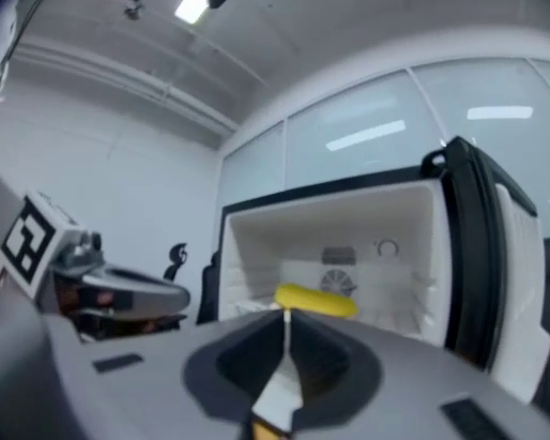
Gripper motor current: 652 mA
What's nearer the camera in this picture, the surface at 413,130 or the surface at 163,228? -> The surface at 413,130 is closer to the camera.
how much further is the surface at 204,152 than the surface at 136,228 from the cam
(Unit: feet) -> 2.4 feet farther.
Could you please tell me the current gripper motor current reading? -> The gripper motor current is 652 mA.
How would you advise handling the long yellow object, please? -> Grip it gently around its middle and lift it slowly so that it doesn't roll or slip.
Which lies at the greater depth: the corn @ 316,301 or the surface at 164,197? -> I think the surface at 164,197.
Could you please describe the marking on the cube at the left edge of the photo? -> Black-and-white square marker pattern
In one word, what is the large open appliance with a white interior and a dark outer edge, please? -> Fridge
For the log: distance between the corn @ 316,301 and the surface at 200,223 (feet)? -> I get 6.1 feet.
